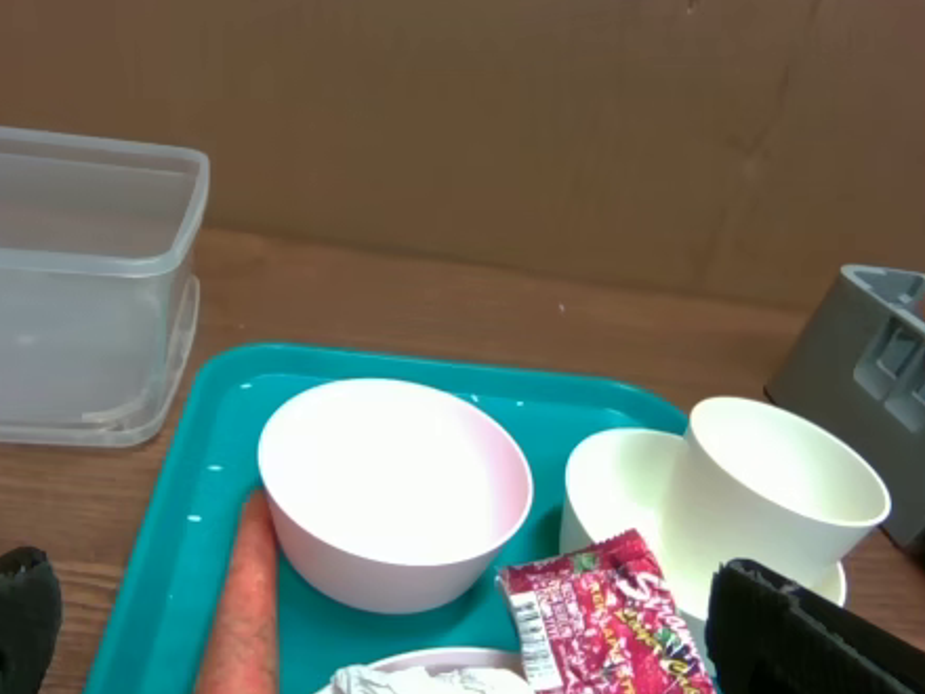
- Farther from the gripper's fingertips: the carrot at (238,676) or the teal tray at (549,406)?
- the teal tray
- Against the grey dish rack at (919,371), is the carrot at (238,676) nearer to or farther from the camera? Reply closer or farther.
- closer
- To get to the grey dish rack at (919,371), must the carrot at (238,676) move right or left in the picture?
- right
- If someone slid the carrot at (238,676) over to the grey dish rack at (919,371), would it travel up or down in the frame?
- up
